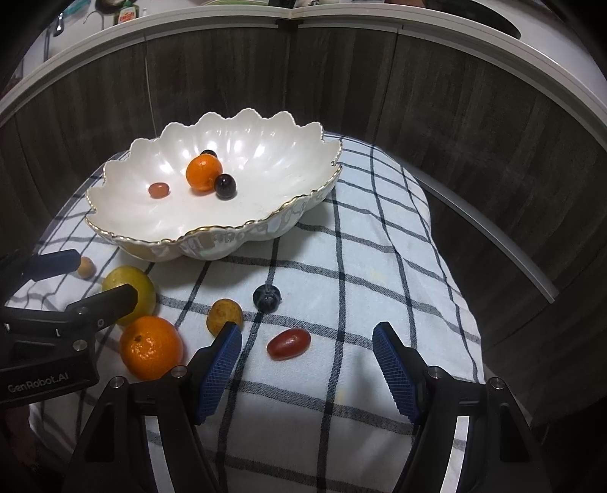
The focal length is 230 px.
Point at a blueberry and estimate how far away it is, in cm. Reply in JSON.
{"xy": [266, 297], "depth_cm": 16.7}
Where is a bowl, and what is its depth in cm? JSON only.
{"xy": [283, 167], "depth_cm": 28.8}
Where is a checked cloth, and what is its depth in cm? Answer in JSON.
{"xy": [315, 421], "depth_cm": 12.1}
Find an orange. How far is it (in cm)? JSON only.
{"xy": [150, 343], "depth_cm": 11.2}
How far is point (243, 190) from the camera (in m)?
0.263
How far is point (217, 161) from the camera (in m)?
0.237
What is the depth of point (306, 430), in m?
0.117
